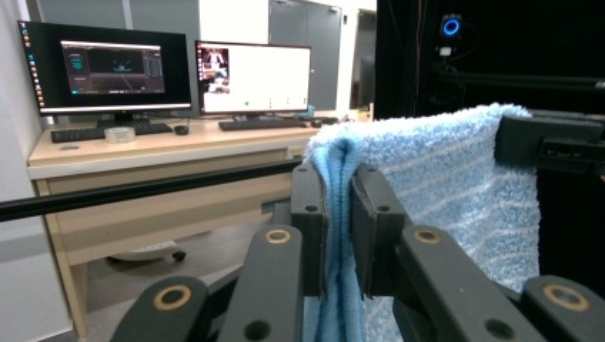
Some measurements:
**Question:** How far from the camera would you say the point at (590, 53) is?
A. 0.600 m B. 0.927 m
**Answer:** B

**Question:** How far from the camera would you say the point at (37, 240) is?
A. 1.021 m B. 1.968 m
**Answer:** A

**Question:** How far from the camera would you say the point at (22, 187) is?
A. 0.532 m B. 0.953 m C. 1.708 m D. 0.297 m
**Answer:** B

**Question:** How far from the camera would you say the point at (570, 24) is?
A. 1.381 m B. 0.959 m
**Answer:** B

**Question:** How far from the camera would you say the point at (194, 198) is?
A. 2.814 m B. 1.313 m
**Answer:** B

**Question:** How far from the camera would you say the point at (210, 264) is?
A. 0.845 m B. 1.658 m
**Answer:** B

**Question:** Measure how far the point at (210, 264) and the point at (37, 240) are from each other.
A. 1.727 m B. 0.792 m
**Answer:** B

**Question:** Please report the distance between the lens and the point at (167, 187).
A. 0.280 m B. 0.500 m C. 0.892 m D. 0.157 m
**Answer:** C

